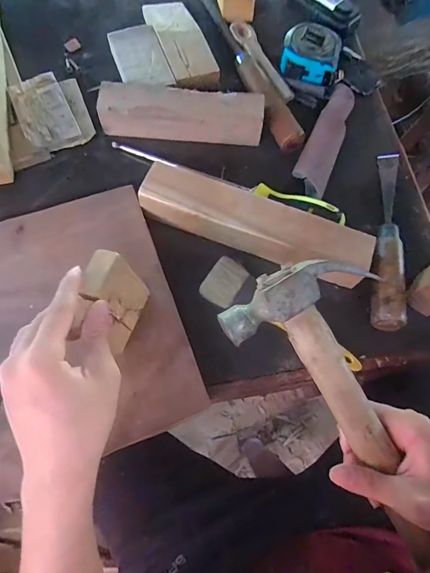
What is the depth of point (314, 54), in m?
0.47
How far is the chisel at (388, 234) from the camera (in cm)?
42.1
